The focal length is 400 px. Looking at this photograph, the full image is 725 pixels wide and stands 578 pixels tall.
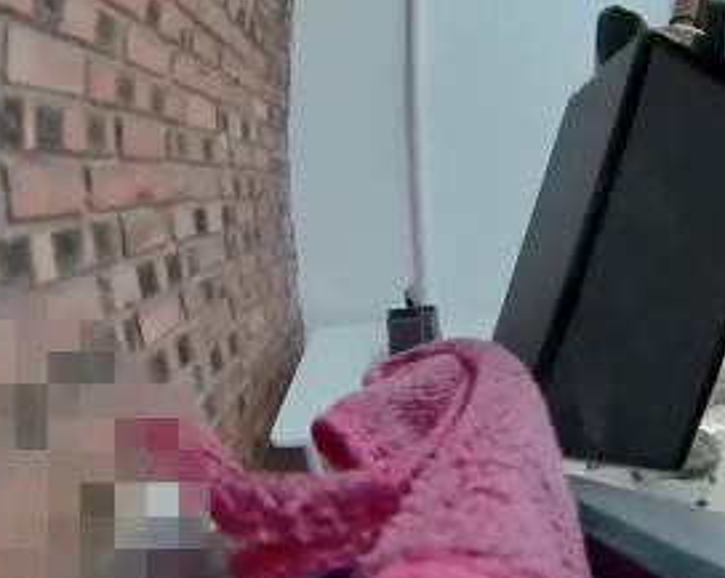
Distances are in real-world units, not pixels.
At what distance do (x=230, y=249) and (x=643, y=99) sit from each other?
2.807 ft

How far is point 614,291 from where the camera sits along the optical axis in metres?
0.094

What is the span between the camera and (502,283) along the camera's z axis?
127.7 cm

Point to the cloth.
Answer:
[451, 515]

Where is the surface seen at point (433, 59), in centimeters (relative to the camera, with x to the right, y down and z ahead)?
(17.6, -70.9, 114.3)

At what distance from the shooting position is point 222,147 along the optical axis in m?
0.816

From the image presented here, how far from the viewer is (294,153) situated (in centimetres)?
126.7

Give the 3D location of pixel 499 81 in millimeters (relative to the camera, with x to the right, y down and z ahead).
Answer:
(391, -664, 1130)

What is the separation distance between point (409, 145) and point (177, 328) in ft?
2.843

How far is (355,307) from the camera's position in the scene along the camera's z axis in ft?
4.441

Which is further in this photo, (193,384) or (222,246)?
(222,246)

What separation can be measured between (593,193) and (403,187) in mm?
1198

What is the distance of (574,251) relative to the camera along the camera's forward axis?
9.6cm

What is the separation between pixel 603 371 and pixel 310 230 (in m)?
1.255

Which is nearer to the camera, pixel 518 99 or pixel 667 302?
pixel 667 302

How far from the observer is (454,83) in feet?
3.778

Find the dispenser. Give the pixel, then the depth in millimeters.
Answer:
[643, 246], 90 millimeters

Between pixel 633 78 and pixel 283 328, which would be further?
pixel 283 328

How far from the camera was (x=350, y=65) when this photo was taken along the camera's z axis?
3.898 ft
